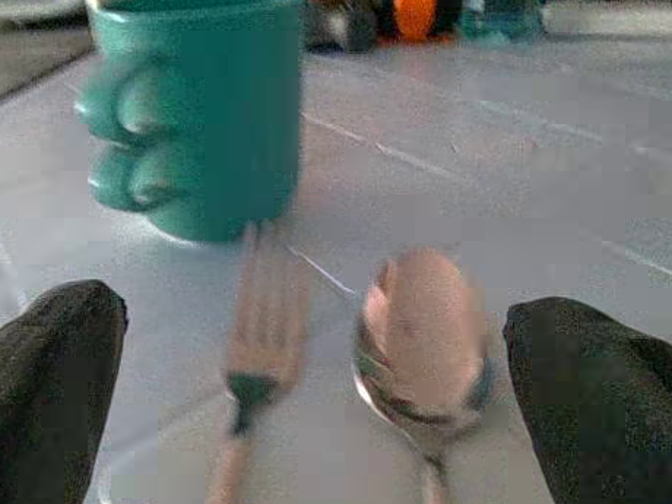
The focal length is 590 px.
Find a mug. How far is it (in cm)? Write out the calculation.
Pixel: (190, 91)
Edge pixels: (76, 108), (298, 115)
Span in pixels = sqrt((298 - 76)^2 + (115 - 108)^2) = 222 px
True span: about 7.7 cm
Depth = focal length * true span / span in pixels = 590 * 7.7 / 222 = 20.5 cm
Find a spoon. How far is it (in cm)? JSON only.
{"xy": [421, 364], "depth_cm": 15.5}
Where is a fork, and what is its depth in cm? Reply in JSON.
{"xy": [266, 345], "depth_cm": 18.3}
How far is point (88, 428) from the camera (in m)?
0.084
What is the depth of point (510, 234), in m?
0.236
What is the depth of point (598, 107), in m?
0.364
